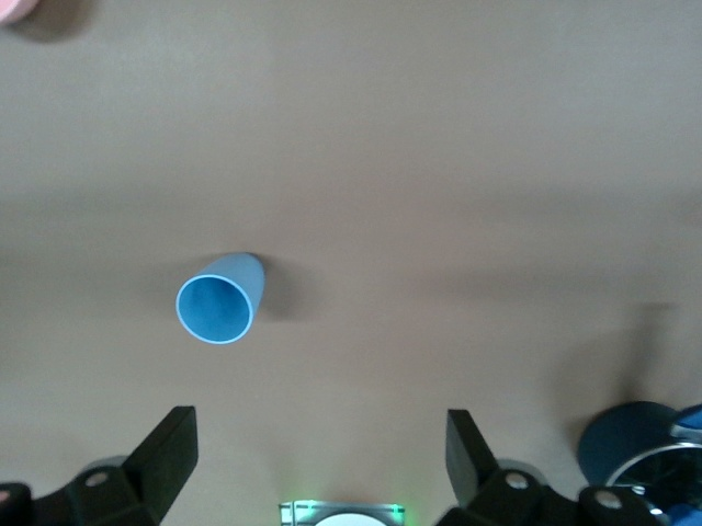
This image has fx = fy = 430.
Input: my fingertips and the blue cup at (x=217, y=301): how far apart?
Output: Close to 36.0 cm.
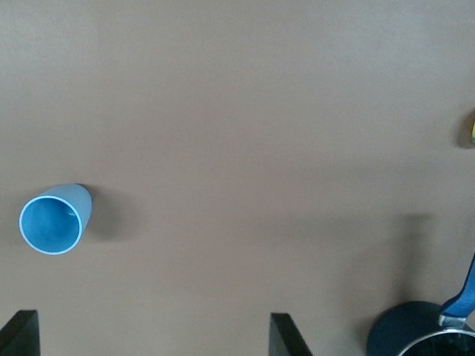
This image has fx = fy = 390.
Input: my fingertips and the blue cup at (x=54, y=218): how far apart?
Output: Close to 42.7 cm.
